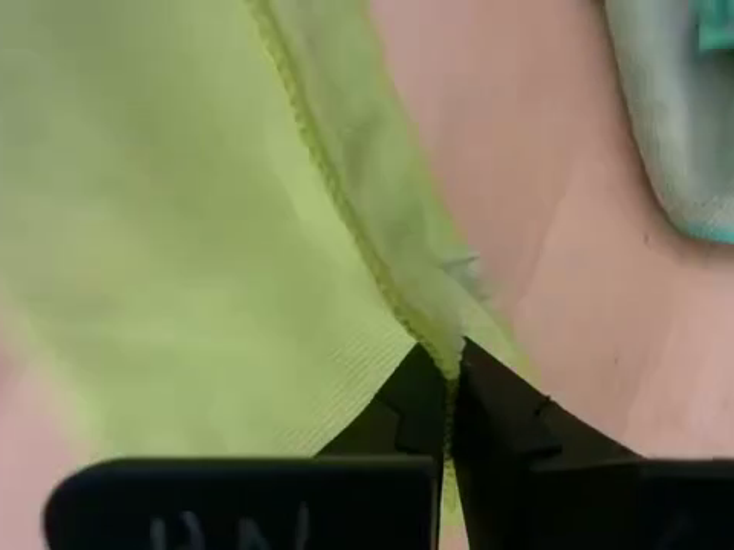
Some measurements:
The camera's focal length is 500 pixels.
Compute the norm of the vector from point (216,240) to point (14,284). Use cm. 6.5 centimeters.
How far from point (502,381) is point (250,29), in cm? 15.6 centimeters.
Is point (731,87) more distant from the camera than 33 centimeters? Reply YES or NO. NO.
How much distance separates the camera from point (216,240), in cm? 16.4 centimeters.
Compare the depth of point (502,381) and point (172,427). Which is farther? Point (172,427).
Estimate the camera's range to point (14,284). Use cm. 16.3 centimeters.
